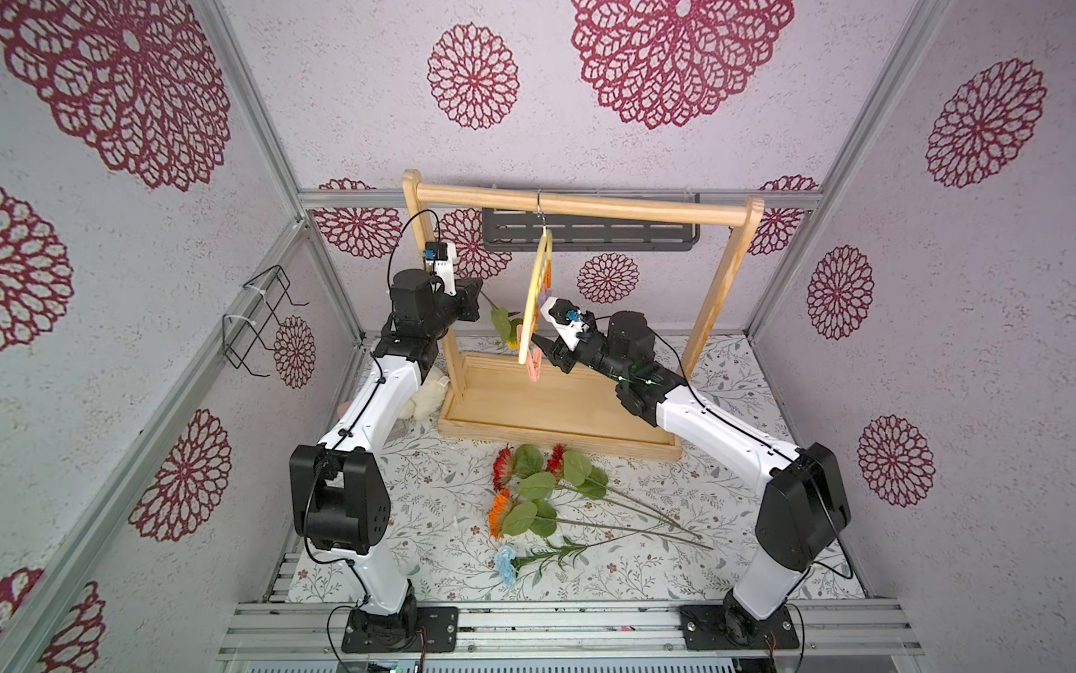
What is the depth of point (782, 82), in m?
0.793
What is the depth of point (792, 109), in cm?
82.5
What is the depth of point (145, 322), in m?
0.597
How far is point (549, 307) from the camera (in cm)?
64.3
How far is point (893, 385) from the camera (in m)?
0.800
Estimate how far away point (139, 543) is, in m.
0.594
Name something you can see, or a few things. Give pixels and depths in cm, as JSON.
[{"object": "orange artificial flower", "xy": [508, 516], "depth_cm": 81.8}, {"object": "blue artificial flower", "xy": [506, 562], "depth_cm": 78.8}, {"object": "aluminium front rail", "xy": [830, 627], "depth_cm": 77.5}]
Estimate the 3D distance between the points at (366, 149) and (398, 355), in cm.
53.8
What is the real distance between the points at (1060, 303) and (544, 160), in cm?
83.7
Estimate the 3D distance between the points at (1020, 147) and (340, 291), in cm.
133.3
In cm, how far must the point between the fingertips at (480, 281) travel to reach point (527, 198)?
23.6
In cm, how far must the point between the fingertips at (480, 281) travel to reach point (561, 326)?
26.2
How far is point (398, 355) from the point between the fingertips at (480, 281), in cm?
28.1
